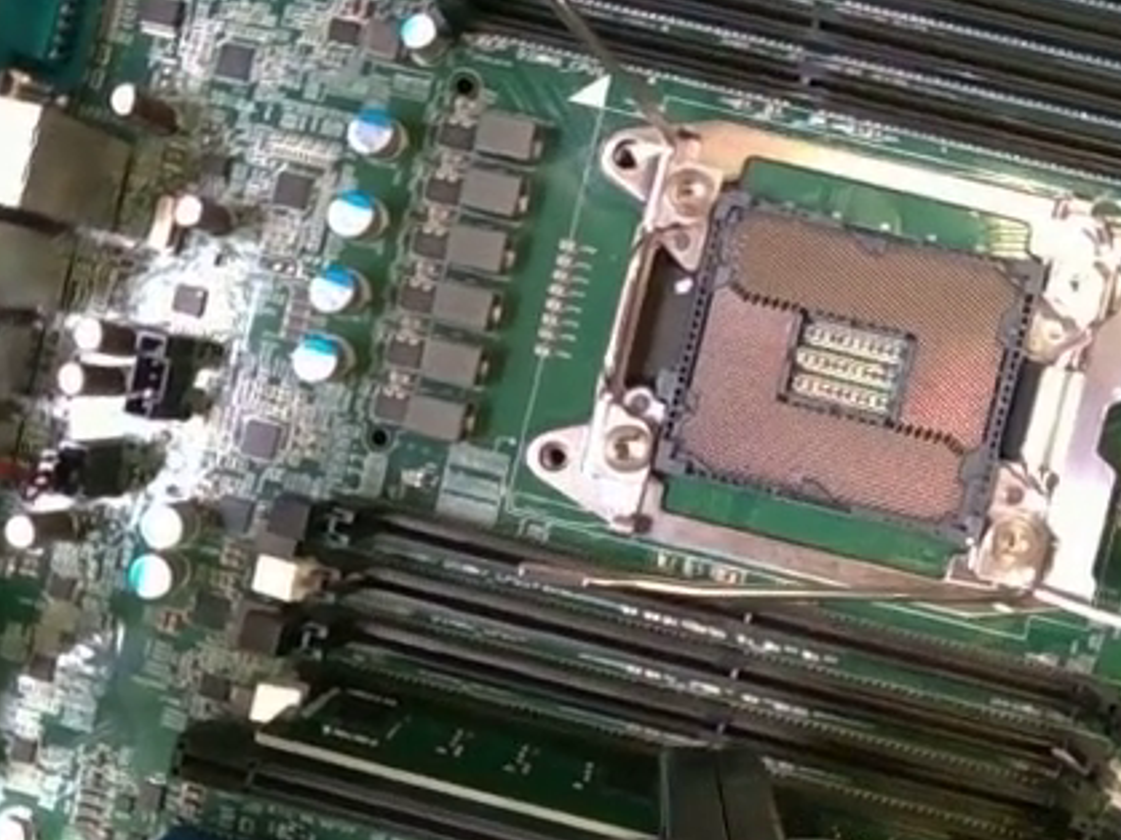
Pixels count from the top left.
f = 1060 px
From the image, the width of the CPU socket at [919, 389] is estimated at 8.5 cm.
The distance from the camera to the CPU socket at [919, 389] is 18.7 cm.
